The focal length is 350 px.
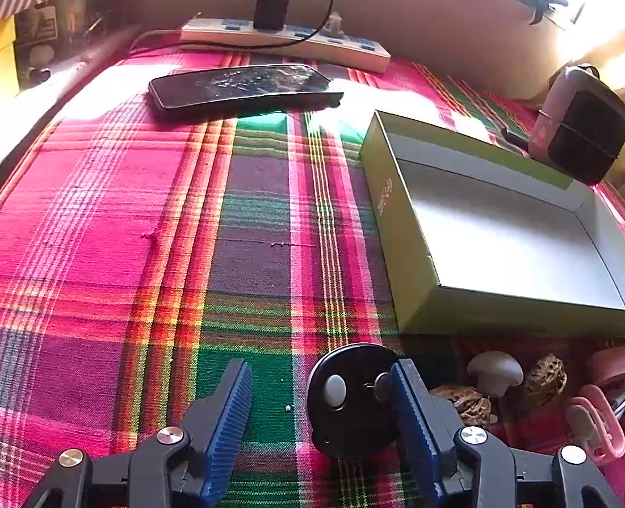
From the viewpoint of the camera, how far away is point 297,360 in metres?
0.133

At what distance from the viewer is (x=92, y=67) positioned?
30.1cm

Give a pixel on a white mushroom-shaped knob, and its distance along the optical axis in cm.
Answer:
(494, 368), 12.4 cm

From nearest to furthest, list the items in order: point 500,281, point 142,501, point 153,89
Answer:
point 142,501
point 500,281
point 153,89

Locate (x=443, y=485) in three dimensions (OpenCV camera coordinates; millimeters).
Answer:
(29, 51, 61)

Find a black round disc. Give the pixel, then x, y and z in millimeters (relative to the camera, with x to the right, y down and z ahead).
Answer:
(349, 399), at (12, 49, 110)

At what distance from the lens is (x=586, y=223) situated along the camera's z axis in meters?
0.264

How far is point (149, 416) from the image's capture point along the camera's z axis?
0.347ft

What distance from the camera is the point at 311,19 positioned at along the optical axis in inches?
18.56

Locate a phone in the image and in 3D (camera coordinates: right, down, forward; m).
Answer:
(241, 87), at (-0.058, -0.136, 0.257)

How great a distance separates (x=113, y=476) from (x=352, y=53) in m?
0.439

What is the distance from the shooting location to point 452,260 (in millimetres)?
188

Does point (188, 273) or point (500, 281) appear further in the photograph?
point (500, 281)

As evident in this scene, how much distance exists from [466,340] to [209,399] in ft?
0.404

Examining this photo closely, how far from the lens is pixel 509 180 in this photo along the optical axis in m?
0.255

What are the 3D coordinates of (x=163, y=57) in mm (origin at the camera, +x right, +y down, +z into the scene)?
(-163, -217, 315)

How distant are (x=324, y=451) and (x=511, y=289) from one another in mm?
148

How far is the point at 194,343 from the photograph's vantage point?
128mm

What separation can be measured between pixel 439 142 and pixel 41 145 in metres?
0.290

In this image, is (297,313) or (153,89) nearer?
(297,313)
